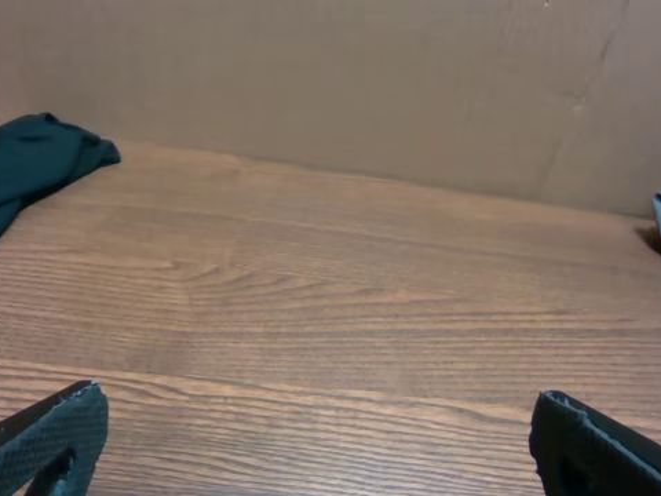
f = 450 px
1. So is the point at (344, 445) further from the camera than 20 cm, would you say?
yes
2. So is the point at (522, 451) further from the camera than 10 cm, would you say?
yes
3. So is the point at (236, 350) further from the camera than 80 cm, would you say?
no
